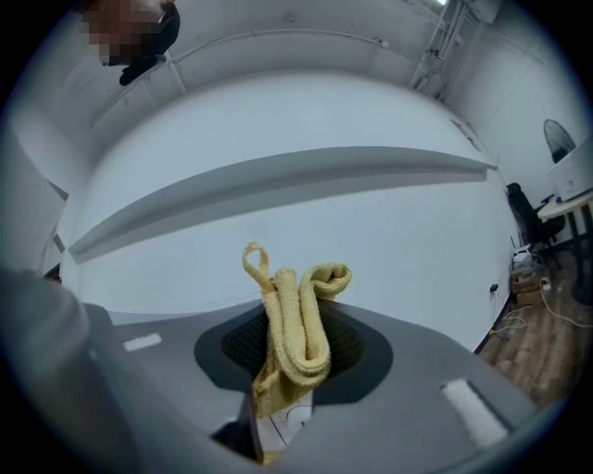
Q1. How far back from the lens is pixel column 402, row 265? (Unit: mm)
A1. 551 mm.

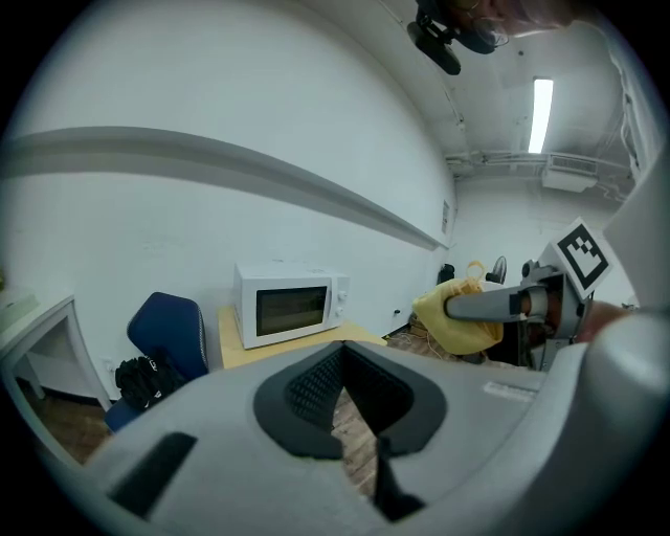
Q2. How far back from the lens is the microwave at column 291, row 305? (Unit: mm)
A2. 536 mm.

